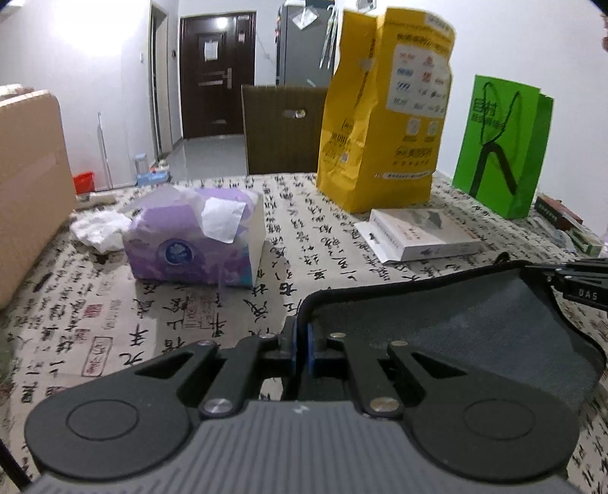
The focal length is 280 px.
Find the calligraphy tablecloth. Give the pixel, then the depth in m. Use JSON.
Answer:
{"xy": [190, 312], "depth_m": 0.235}

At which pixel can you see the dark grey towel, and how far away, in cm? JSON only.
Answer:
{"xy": [456, 323], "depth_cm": 20.9}

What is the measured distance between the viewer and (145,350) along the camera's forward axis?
19.5cm

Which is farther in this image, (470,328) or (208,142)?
(208,142)

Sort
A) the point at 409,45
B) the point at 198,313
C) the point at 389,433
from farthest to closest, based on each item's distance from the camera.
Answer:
the point at 409,45 → the point at 198,313 → the point at 389,433

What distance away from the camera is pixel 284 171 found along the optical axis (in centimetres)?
104.2

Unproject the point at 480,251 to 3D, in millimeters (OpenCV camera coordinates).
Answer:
(247, -4, 340)

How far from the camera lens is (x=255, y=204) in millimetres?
279

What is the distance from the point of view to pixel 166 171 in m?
2.487

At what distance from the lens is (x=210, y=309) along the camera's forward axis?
0.240 metres

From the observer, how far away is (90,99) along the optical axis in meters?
1.648

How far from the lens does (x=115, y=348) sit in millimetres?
191

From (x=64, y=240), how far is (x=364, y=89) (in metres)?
0.492

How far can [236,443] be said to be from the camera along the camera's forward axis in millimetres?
46

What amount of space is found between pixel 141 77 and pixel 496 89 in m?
3.062

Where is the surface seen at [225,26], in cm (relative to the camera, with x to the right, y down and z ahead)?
(-115.4, -337.9, 307.9)

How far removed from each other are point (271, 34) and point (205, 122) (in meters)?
1.707

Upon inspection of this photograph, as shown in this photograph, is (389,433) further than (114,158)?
No

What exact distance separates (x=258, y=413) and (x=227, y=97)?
4.483 meters
